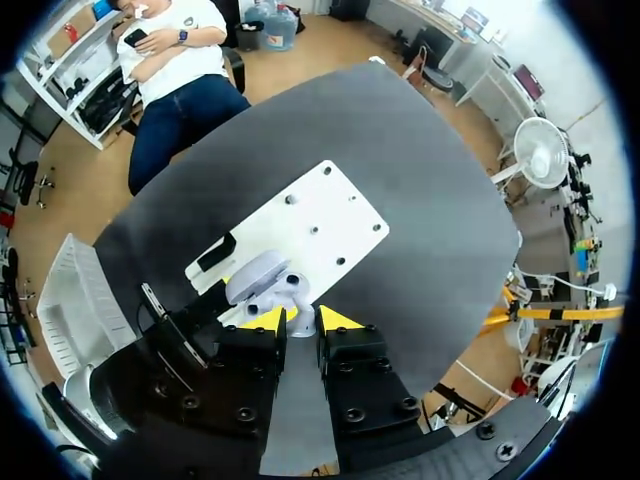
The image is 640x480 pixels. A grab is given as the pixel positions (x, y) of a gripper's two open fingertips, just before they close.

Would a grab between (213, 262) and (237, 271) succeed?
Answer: No

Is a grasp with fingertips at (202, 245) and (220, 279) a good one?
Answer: Yes

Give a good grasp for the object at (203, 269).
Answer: [[212, 242], [228, 266]]

